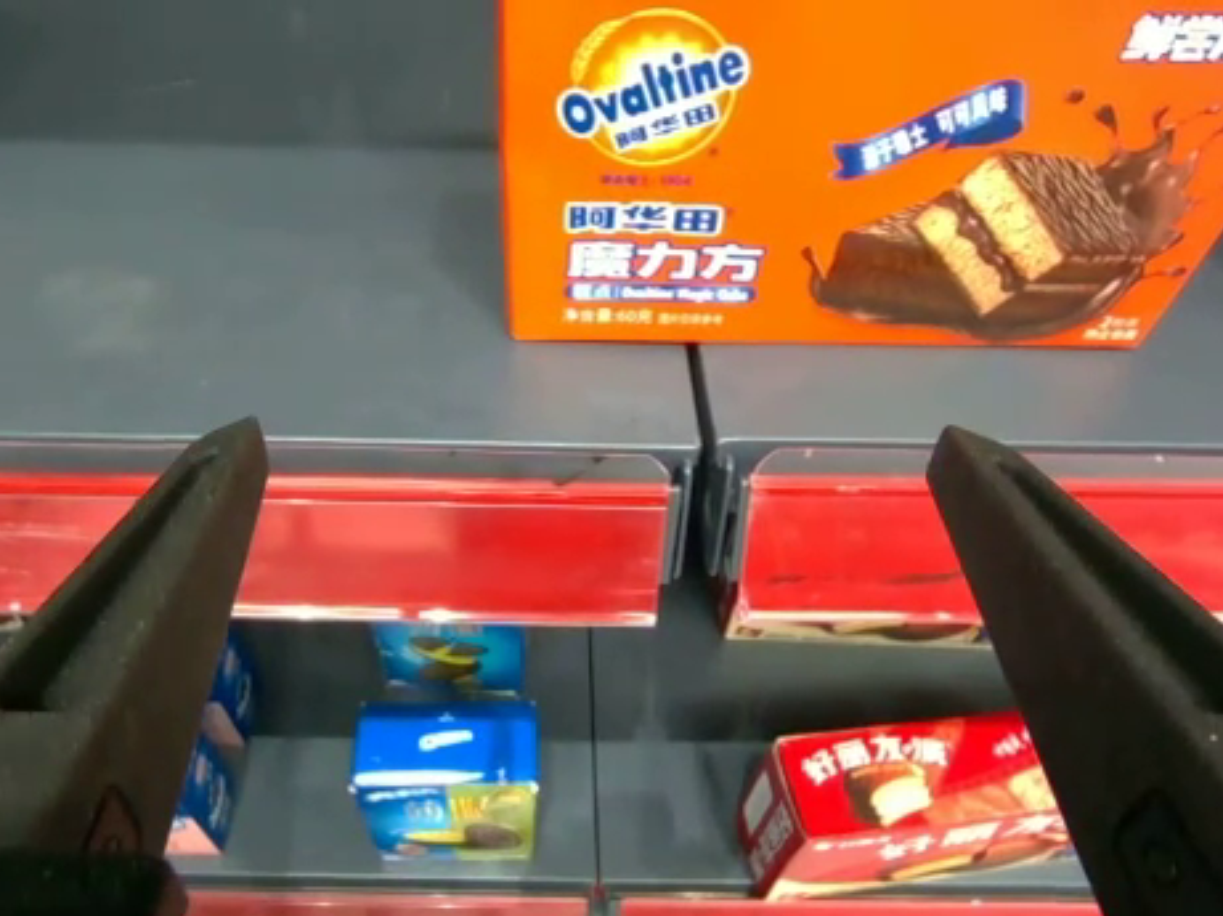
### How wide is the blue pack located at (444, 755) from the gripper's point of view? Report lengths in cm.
9.9 cm

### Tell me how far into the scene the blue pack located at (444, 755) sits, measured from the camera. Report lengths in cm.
47.4 cm

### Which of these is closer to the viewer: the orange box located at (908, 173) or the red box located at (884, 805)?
the orange box

